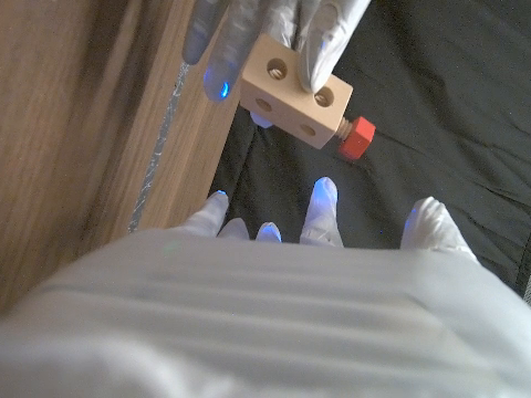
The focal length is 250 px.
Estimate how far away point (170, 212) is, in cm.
36.9
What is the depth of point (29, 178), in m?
0.148
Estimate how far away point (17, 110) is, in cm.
13.0
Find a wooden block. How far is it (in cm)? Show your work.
Position in the image: (303, 112)
Opposite edges: (245, 65), (341, 120)
Size in pixels = sqrt((341 - 245)**2 + (120 - 65)**2) = 111 px
Physical size ~ 5.8 cm
Distance = focal length * physical size / size in pixels = 250 * 5.8 / 111 = 13.1 cm
